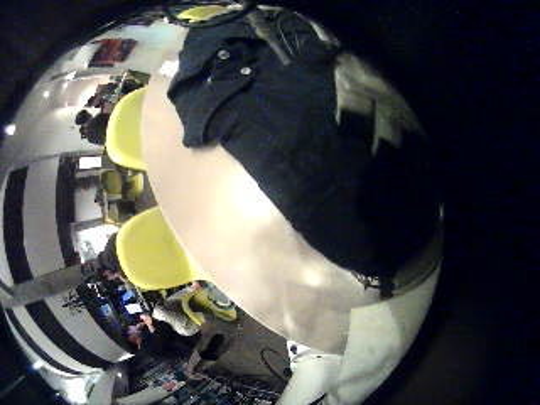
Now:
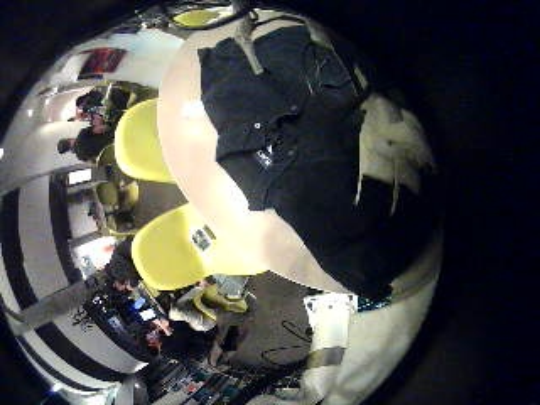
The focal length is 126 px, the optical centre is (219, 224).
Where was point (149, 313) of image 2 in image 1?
[135, 307]
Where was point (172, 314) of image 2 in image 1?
[156, 313]
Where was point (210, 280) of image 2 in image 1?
[201, 283]
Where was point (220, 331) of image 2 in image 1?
[202, 338]
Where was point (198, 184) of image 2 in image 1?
[162, 171]
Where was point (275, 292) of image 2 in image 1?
hidden
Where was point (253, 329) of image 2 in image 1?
[239, 340]
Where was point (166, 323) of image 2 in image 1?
[150, 320]
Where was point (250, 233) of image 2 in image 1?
[213, 247]
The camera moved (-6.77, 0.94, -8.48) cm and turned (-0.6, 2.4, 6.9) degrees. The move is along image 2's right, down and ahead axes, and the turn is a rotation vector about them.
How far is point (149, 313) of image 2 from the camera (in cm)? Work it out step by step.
Same point in image 1: (135, 307)
Lens distortion: too large to triangulate
Depth ≈ 113.9 cm
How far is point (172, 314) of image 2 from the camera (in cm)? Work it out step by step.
Same point in image 1: (156, 313)
Lens distortion: too large to triangulate
Depth ≈ 92.0 cm
